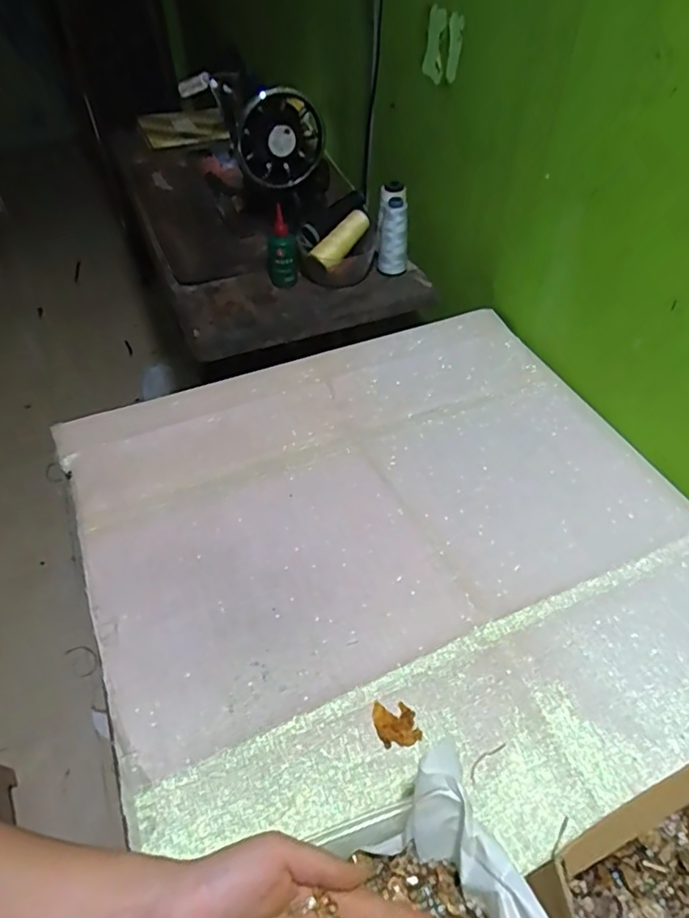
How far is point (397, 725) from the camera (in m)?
0.474
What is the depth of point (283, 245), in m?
0.864
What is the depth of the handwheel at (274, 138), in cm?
87.3
